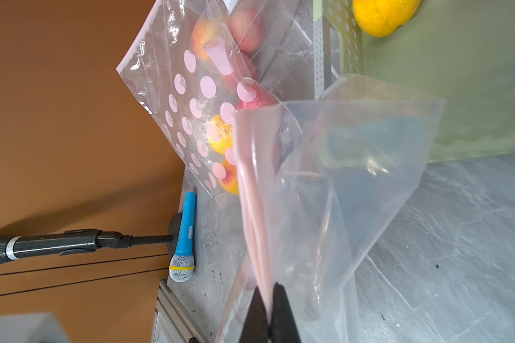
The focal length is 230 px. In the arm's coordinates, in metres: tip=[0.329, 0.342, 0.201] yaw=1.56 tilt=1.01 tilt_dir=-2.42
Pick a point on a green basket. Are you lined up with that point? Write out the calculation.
Green basket: pixel (500, 47)
Going straight down, the gripper lands at: (413, 255)
Gap right in the picture ≈ 0.082 m
Gap up in the picture ≈ 0.160 m
Picture right, in the arm's axes = (cos(yaw), sin(yaw)) = (cos(1.56), sin(1.56)) = (0.011, 1.000)
Picture up, in the arm's axes = (-sin(yaw), cos(yaw)) = (-1.000, 0.011)
Move = gap right × picture right + gap up × picture up = 0.082 × (0.011, 1.000) + 0.160 × (-1.000, 0.011) = (-0.159, 0.084) m
New position = tip + move = (0.329, 0.342) + (-0.159, 0.084) = (0.170, 0.426) m
Length of the move = √((-0.159)² + 0.084²) = 0.180 m
Lined up (within 0.02 m)? 0.180 ≥ 0.02, so no
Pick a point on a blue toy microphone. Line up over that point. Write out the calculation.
Blue toy microphone: pixel (182, 263)
Going straight down, the gripper lands at: (413, 255)
Gap right in the picture ≈ -0.421 m
Gap up in the picture ≈ -0.055 m
Picture right, in the arm's axes = (cos(yaw), sin(yaw)) = (cos(1.56), sin(1.56)) = (0.011, 1.000)
Picture up, in the arm's axes = (-sin(yaw), cos(yaw)) = (-1.000, 0.011)
Move = gap right × picture right + gap up × picture up = -0.421 × (0.011, 1.000) + (-0.055) × (-1.000, 0.011) = (0.050, -0.422) m
New position = tip + move = (0.329, 0.342) + (0.050, -0.422) = (0.379, -0.080) m
Length of the move = √(0.050² + (-0.422)²) = 0.425 m
Lined up to begin with (within 0.02 m)? 0.425 ≥ 0.02, so no
